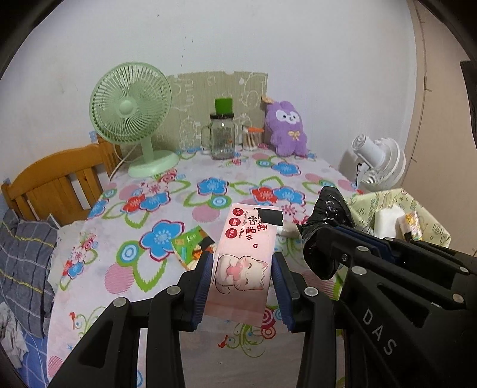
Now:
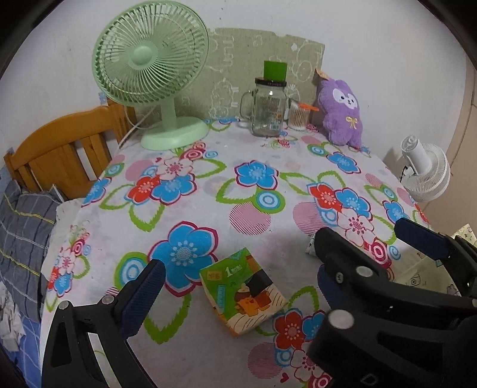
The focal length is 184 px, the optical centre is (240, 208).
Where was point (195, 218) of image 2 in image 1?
[170, 217]
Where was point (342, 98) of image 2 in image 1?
[284, 116]
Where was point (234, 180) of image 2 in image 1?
[196, 191]
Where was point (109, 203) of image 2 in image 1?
[109, 215]
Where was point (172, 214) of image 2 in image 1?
[154, 217]
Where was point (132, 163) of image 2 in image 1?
[123, 187]
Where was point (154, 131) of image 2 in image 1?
[137, 163]
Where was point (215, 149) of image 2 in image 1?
[183, 173]
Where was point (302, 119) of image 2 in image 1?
[252, 141]
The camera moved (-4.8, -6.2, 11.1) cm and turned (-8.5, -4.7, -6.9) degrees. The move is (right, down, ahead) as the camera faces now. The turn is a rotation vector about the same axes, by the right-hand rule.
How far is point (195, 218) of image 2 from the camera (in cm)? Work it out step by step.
Match in image 1: (170, 217)
Lens distortion: small
Corrected for the turn = (170, 217) rotated by (8.5, 4.7, 6.9) degrees = (187, 182)
Parallax in y = 182 − 218 = -36 px
Pixels from centre = 182 − 208 = -26 px
Depth = (focal length × move down − pixels from centre × move ahead) ÷ parallax = (184 × (-6.2) − (-26) × 11.1) ÷ (-36) = (-1140.8 − (-288.6)) ÷ (-36) = -852.2 ÷ (-36) = 23.7 cm
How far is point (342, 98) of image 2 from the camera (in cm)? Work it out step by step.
Match in image 1: (284, 116)
Lens distortion: too large to triangulate
Estimated depth ≈ 38.7 cm
